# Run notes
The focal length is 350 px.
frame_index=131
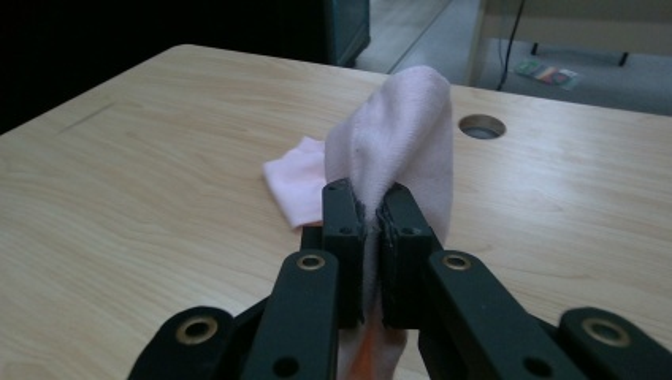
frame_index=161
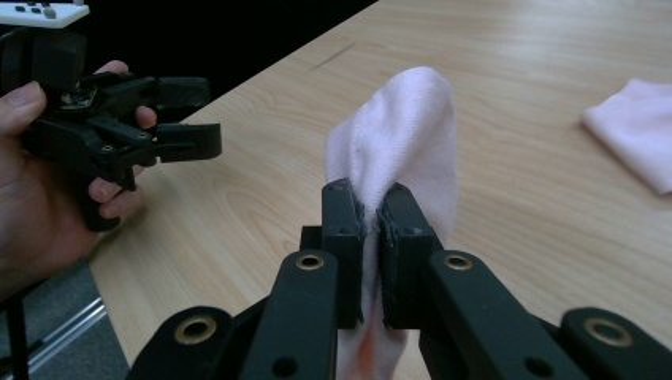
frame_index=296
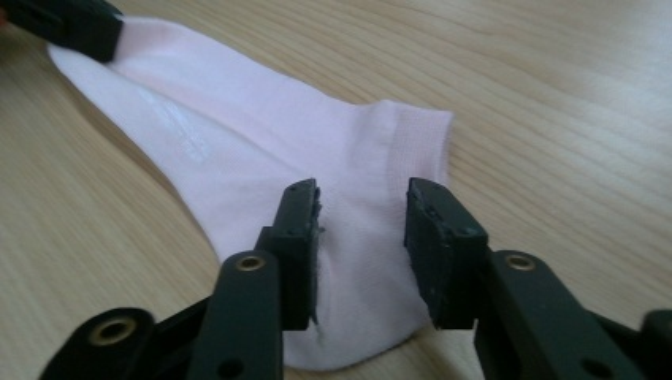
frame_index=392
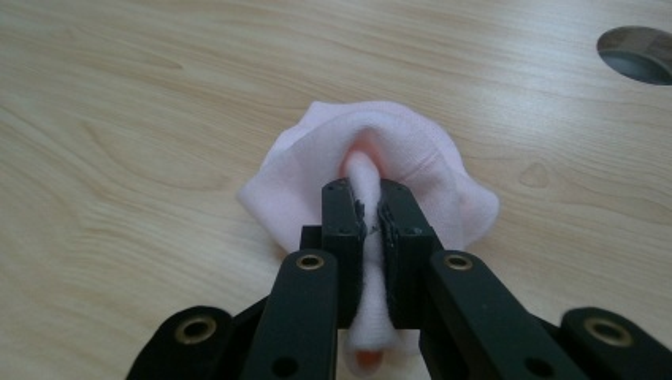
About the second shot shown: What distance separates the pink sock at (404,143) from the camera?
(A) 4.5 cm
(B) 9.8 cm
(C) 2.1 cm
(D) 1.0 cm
B
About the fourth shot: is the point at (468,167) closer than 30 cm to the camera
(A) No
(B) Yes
B
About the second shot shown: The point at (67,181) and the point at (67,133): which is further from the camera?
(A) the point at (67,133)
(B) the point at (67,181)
B
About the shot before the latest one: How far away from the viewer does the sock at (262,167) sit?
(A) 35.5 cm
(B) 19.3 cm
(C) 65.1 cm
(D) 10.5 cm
D
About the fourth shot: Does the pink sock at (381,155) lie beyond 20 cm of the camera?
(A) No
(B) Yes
A
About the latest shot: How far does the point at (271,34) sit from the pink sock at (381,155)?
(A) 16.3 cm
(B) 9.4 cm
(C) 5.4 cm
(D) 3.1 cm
A
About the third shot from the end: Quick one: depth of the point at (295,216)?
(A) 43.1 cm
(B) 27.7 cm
B
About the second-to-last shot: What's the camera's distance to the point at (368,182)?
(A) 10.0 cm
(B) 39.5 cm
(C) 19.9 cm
A
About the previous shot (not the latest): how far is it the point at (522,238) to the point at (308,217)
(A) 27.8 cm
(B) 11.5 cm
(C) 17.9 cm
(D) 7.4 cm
D
